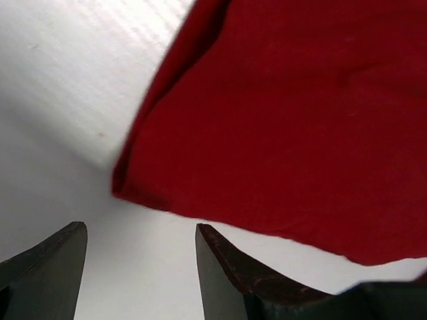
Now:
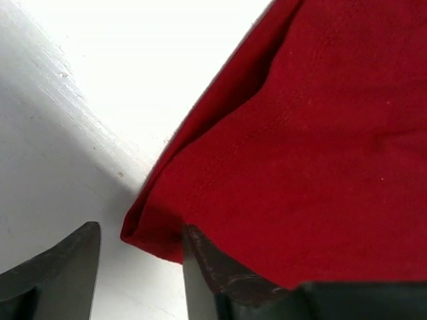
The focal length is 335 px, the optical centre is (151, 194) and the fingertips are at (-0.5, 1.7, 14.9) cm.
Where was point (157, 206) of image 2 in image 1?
[140, 162]
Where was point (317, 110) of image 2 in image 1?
[279, 53]
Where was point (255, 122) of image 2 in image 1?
[219, 71]
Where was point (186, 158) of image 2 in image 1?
[161, 113]
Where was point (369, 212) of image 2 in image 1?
[343, 148]
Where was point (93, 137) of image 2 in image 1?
[69, 103]
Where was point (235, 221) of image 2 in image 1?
[216, 169]
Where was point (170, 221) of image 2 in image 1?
[154, 174]
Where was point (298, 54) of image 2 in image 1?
[254, 0]
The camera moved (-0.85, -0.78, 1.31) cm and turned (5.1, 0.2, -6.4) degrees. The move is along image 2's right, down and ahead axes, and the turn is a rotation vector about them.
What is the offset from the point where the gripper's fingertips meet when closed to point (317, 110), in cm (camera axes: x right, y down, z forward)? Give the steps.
Match in image 1: (279, 53)
Lens distortion: small
Without the rotation = (279, 53) rotated by (-5.1, -0.2, 6.4) degrees = (287, 101)
Parallax in x = 287 - 317 = -30 px
Pixels from centre = 287 - 151 = 136 px
Depth = (focal length * move right - pixels from centre * move ahead) / parallax = (335 * (-0.85) - 136 * 1.31) / (-30) = (-284.75 - 178.16) / (-30) = -462.91 / (-30) = 15.4 cm
Right of the camera = (x - centre x) * depth / focal length = (317 - 151) * 15.4 / 335 = 7.6 cm
Down from the camera = (y - centre y) * depth / focal length = (110 - 194) * 15.4 / 335 = -3.9 cm
From the fingertips = (right, down, depth) - fingertips = (7.6, -3.9, 15.4) - (-0.5, 1.7, 14.9) = (8.1, -5.6, 0.5) cm
Between the fingers? no
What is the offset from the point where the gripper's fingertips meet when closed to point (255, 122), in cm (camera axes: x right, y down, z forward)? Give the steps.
Match in image 1: (219, 71)
Lens distortion: small
Without the rotation = (219, 71) rotated by (-5.1, -0.2, 6.4) degrees = (227, 112)
Parallax in x = 227 - 255 = -28 px
Pixels from centre = 227 - 151 = 76 px
Depth = (focal length * move right - pixels from centre * move ahead) / parallax = (335 * (-0.85) - 76 * 1.31) / (-28) = (-284.75 - 99.56) / (-28) = -384.31 / (-28) = 13.7 cm
Right of the camera = (x - centre x) * depth / focal length = (255 - 151) * 13.7 / 335 = 4.3 cm
Down from the camera = (y - centre y) * depth / focal length = (122 - 194) * 13.7 / 335 = -2.9 cm
From the fingertips = (right, down, depth) - fingertips = (4.3, -2.9, 13.7) - (-0.5, 1.7, 14.9) = (4.8, -4.6, -1.2) cm
Between the fingers? no
